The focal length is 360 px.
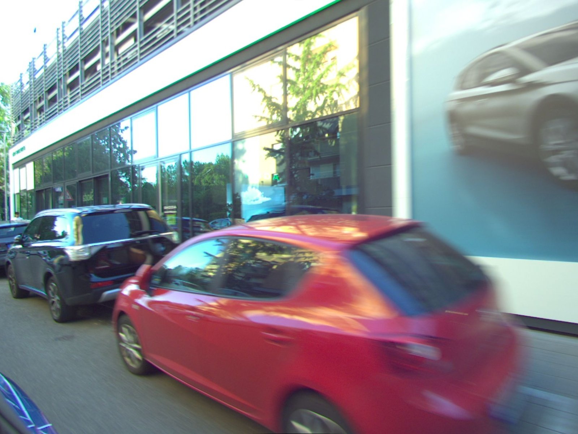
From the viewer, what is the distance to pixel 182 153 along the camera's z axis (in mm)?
9460

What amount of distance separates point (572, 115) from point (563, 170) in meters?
0.56

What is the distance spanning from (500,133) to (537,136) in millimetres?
389

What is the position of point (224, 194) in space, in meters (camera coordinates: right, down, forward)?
(-5.63, -1.99, 32.11)

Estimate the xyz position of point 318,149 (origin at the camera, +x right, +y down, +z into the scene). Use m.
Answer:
(2.28, -5.05, 27.56)

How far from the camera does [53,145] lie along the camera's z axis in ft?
57.0

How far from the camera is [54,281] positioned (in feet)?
25.2

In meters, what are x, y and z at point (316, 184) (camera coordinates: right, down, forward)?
(1.98, -2.23, 25.19)

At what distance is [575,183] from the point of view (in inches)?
148

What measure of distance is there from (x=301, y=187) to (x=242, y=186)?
1524 centimetres

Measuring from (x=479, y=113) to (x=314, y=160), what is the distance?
2386 cm

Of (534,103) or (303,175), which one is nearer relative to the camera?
(534,103)

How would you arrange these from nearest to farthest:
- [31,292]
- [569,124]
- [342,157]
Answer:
[569,124] < [31,292] < [342,157]

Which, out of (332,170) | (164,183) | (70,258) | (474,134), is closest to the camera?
(474,134)

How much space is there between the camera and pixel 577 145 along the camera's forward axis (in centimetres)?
373

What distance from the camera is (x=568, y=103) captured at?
374 cm

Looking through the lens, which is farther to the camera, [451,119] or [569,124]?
[451,119]

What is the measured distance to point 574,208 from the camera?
3768mm

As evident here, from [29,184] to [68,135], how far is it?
7.48 m

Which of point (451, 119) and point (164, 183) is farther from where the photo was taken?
point (164, 183)

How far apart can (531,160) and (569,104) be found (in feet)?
2.12

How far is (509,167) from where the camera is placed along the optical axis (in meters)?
4.18

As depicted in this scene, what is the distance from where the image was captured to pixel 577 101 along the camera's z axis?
3734 millimetres
